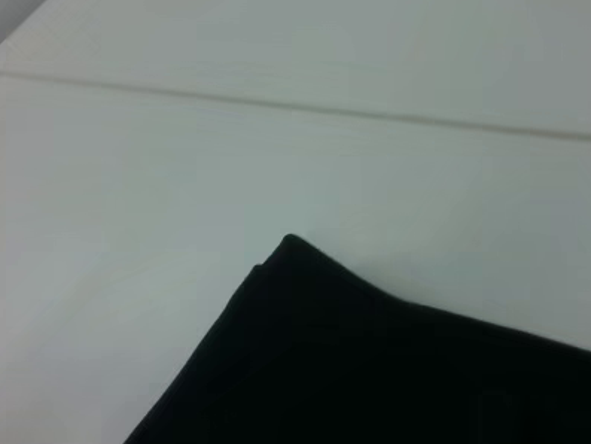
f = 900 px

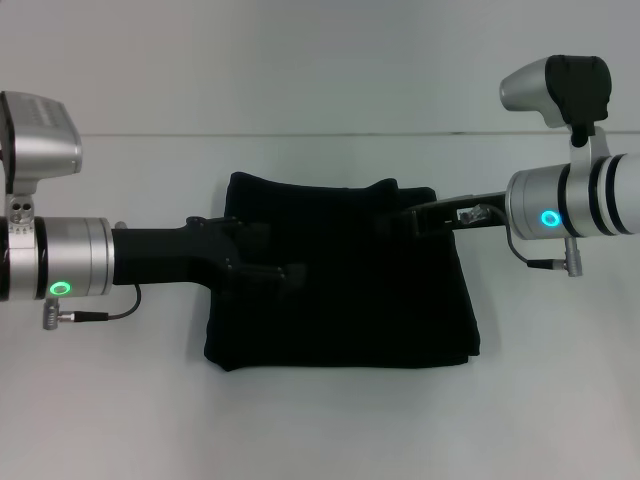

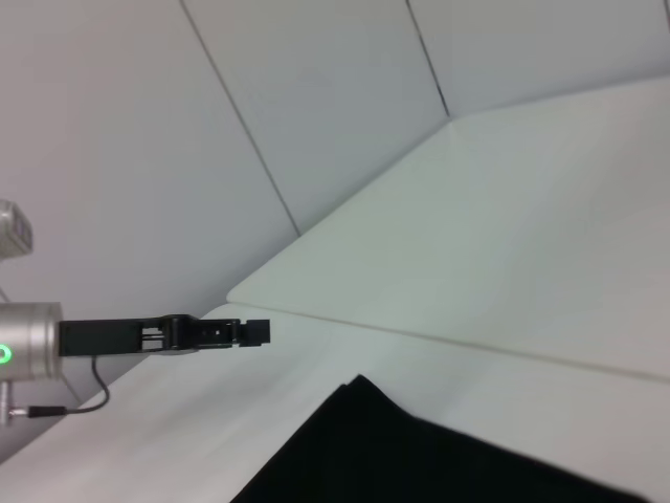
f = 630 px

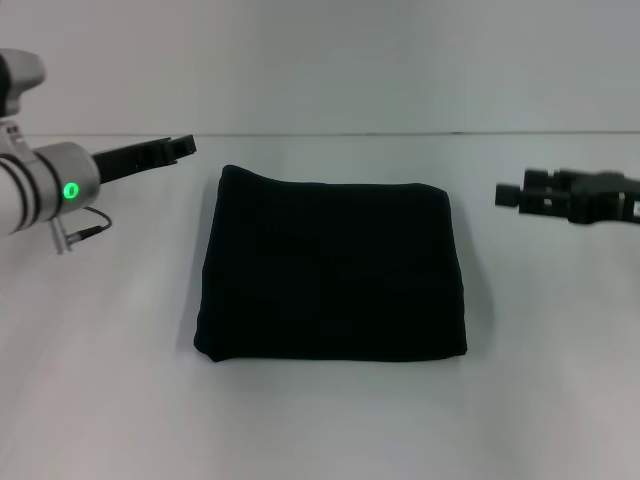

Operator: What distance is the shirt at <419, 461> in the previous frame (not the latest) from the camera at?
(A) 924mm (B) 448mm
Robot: B
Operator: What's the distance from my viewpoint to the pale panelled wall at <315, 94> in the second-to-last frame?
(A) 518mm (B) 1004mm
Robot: B
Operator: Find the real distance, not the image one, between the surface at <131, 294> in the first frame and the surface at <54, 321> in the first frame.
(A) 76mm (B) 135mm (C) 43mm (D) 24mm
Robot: C
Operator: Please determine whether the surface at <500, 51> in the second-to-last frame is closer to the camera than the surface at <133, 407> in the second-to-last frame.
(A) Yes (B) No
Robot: B
